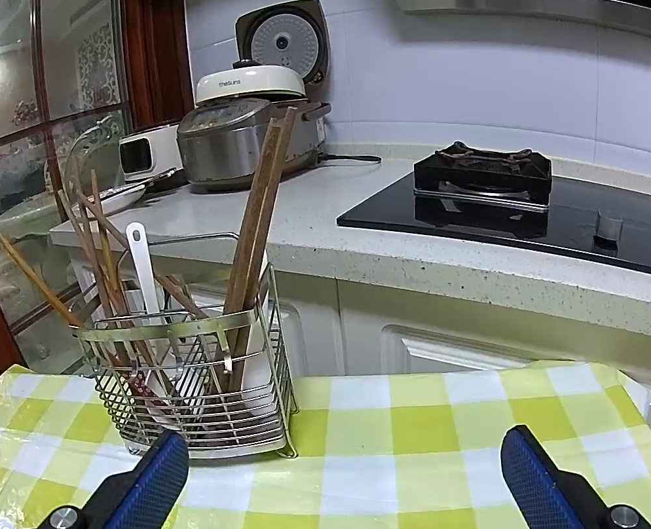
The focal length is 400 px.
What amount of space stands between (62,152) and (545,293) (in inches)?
47.88

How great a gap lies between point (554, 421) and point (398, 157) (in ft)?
2.562

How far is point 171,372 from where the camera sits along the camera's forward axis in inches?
10.06

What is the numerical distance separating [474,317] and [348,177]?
457 millimetres

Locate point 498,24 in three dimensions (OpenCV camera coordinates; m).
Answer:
(0.369, -0.555, 0.730)

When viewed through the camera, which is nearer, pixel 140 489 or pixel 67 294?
pixel 140 489

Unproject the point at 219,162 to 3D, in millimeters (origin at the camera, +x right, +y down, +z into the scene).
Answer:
(-207, -205, 762)

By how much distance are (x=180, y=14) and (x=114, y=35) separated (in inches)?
8.83

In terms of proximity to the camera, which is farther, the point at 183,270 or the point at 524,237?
the point at 183,270

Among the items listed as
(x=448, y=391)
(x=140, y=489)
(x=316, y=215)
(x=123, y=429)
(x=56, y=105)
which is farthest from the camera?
(x=56, y=105)

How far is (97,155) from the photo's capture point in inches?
42.87

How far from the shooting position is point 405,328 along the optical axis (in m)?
0.487

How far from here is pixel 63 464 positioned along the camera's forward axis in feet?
0.982

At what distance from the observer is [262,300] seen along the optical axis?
26.4cm

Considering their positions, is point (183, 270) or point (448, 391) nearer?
point (448, 391)

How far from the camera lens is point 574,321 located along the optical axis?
359mm

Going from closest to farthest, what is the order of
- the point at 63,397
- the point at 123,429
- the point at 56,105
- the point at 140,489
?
the point at 140,489
the point at 123,429
the point at 63,397
the point at 56,105

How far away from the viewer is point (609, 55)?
62.8cm

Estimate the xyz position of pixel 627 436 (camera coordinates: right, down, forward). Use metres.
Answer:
(0.274, 0.145, 0.264)

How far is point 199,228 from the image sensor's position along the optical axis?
1.952ft

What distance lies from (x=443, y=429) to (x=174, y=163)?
858 millimetres

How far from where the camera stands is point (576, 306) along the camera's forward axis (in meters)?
0.337

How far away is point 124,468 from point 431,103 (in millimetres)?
928
